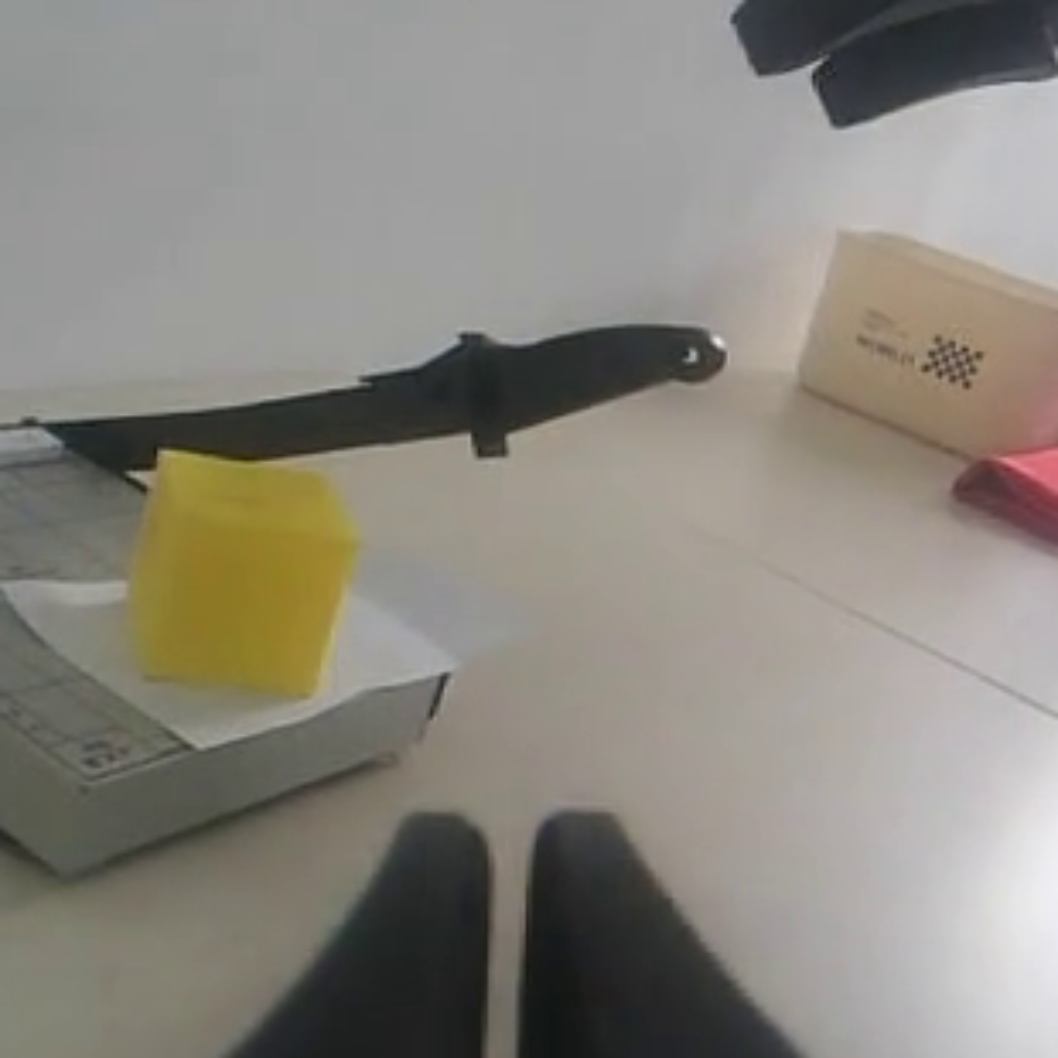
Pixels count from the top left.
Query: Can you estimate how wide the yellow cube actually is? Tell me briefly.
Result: Side to side, the width of the yellow cube is about 7.3 centimetres.
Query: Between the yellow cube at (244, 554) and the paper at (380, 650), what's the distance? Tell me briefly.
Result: Going straight from the yellow cube at (244, 554) to the paper at (380, 650) covers 9.3 centimetres.
